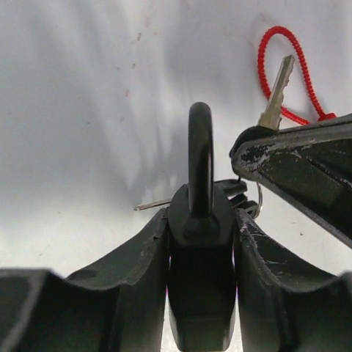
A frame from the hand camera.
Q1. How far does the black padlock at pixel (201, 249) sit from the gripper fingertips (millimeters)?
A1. Roughly 41 mm.

